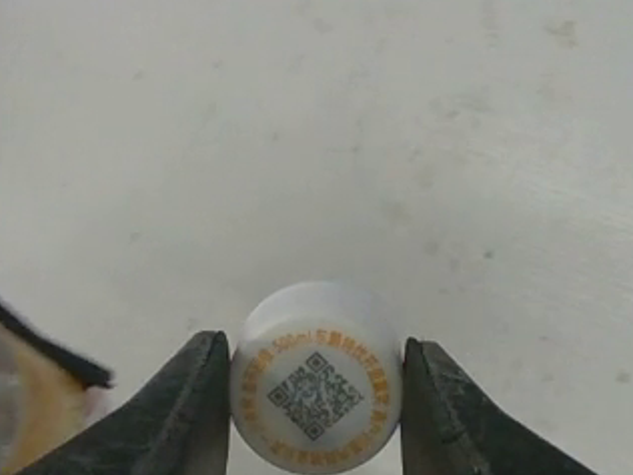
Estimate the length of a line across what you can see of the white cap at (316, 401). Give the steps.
Physical size ~ 3.0 cm
Edges: (316, 283), (316, 473)
Size in pixels = 473 - 283 = 190 px
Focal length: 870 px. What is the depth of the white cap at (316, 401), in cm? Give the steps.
Distance = focal length * physical size / size in pixels = 870 * 3.0 / 190 = 13.7 cm
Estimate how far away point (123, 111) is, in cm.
63.0
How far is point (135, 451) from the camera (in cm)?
9.1
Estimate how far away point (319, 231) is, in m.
0.53
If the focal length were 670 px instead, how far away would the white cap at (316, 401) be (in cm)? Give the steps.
Distance = focal length * physical size / size in pixels = 670 * 3.0 / 190 = 10.6 cm
